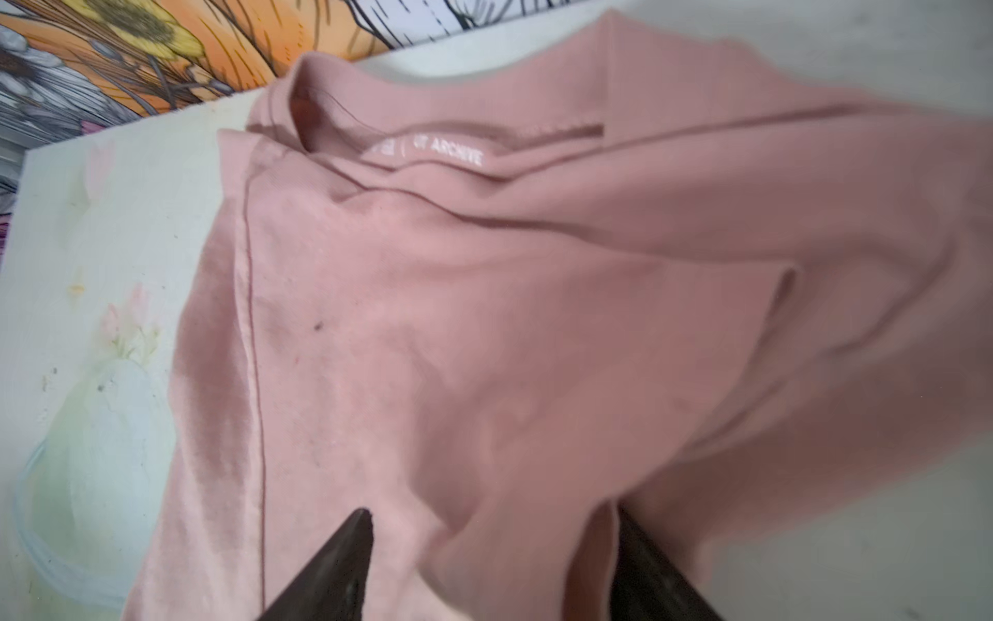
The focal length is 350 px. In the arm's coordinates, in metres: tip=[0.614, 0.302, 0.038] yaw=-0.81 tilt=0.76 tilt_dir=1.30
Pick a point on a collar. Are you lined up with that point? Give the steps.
Collar: at (430, 150)
Going straight down, the gripper lands at: (505, 510)
Offset right in the image ≈ -0.026 m
Offset up in the image ≈ 0.119 m
Image right, in the arm's axes = (cos(yaw), sin(yaw)) = (cos(-0.81), sin(-0.81)) = (0.689, -0.724)
Image up, in the arm's axes = (-sin(yaw), cos(yaw)) = (0.724, 0.689)
Move = offset right × image right + offset up × image up = -0.026 × (0.689, -0.724) + 0.119 × (0.724, 0.689) = (0.068, 0.101) m
Target = tip + move = (0.614, 0.302) + (0.068, 0.101) = (0.682, 0.403) m
Distance to move = √(0.068² + 0.101²) = 0.122 m
Lined up (within 0.02 m)? 0.122 ≥ 0.02, so no
